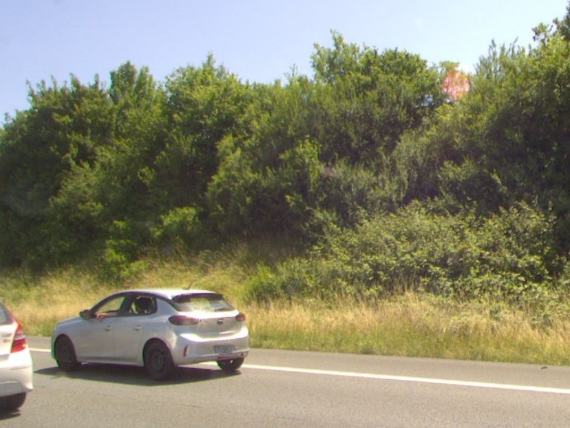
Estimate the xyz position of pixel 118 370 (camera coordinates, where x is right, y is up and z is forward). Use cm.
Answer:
(-296, -273, 1266)

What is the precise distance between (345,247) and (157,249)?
1036 centimetres

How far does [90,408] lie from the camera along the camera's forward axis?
864cm

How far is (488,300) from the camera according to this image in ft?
54.3

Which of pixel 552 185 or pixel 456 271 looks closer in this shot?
pixel 456 271

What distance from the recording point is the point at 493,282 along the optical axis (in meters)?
17.4

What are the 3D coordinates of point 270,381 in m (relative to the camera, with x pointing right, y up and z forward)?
(-0.21, -2.53, 10.63)

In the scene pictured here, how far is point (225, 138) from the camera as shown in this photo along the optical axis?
1395 inches

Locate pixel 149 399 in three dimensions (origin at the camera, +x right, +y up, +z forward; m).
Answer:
(-1.79, -2.39, 9.27)

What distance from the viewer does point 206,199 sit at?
3284cm

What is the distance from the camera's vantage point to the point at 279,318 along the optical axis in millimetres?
17635

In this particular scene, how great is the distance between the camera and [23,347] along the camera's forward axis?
27.4 feet

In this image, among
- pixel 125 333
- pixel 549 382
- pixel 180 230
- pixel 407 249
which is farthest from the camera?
pixel 180 230

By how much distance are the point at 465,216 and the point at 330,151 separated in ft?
27.0

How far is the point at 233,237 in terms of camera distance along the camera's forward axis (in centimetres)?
2965

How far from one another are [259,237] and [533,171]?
1214 cm

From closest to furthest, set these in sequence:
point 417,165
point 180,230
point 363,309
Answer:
point 363,309, point 417,165, point 180,230

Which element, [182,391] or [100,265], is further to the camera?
[100,265]

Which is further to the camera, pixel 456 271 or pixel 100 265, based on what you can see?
pixel 100 265

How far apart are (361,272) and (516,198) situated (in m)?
5.64

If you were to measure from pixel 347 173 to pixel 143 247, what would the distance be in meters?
10.5

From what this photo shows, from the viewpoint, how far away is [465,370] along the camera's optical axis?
37.4 ft

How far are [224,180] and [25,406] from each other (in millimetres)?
22693
